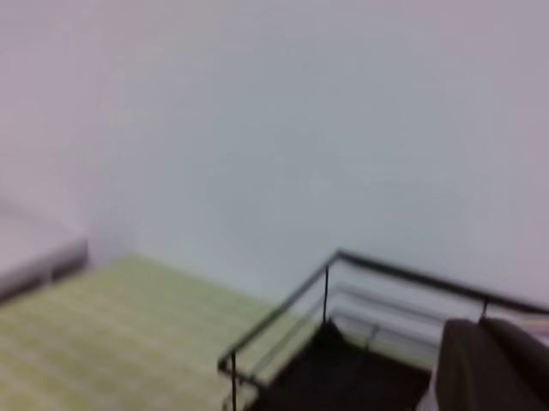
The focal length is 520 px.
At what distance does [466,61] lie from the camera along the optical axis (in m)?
0.535

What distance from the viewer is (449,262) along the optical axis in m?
0.617

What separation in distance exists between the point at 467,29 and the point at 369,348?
0.389 meters

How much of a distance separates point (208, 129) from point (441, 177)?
1.070ft

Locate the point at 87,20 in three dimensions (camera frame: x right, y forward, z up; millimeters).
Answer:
(-265, 788, 300)

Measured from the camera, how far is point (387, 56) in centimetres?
57.4

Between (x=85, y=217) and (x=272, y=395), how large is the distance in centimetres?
63.6

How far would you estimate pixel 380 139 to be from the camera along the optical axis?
0.609m

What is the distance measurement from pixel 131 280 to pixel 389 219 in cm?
42.9

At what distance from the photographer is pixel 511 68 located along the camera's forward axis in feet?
1.691

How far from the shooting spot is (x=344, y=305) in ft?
2.348

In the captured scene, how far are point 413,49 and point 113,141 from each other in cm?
49.7

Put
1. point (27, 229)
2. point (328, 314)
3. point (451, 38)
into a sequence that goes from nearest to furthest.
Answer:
point (451, 38)
point (328, 314)
point (27, 229)

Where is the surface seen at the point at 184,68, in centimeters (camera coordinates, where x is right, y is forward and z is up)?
(-11.1, 72.2, 21.0)

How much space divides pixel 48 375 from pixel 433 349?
18.46 inches

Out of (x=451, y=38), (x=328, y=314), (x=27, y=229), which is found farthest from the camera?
(x=27, y=229)

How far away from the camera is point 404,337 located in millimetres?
680

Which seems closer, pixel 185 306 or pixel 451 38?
pixel 451 38

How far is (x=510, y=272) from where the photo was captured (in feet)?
1.917

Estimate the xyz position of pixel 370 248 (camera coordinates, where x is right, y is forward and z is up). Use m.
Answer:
(0.134, 0.666, -0.036)

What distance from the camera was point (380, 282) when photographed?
67.6 centimetres

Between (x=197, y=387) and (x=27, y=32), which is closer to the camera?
(x=197, y=387)
